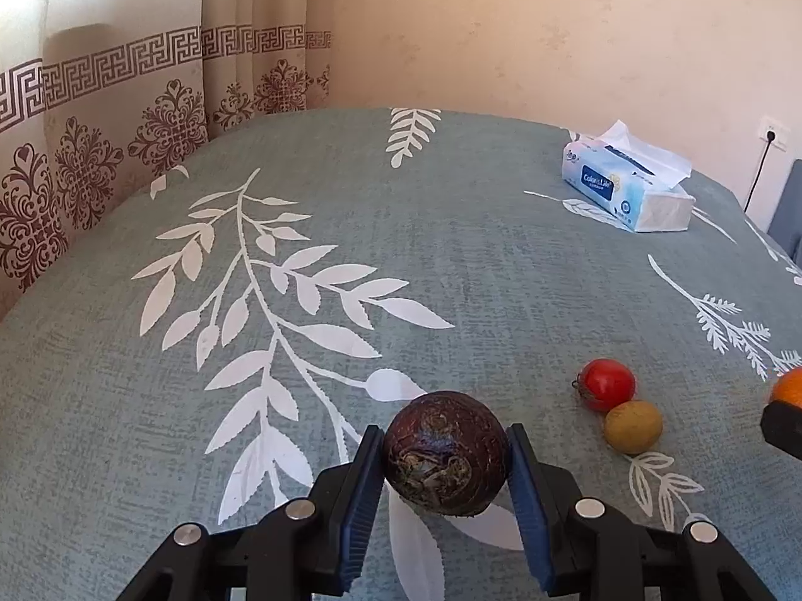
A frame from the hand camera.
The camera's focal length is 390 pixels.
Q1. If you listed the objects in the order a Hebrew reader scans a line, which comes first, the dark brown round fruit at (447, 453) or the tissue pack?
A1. the tissue pack

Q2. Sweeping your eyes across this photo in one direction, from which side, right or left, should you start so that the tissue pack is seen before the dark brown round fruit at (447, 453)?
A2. right

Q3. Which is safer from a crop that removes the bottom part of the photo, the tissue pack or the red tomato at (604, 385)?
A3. the tissue pack

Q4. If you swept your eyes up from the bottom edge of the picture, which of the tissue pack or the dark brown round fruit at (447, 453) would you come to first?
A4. the dark brown round fruit

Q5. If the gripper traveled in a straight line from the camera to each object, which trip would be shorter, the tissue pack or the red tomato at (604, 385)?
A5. the red tomato

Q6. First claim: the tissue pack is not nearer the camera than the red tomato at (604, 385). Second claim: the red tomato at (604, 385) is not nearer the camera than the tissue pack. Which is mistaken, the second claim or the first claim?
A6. the second claim

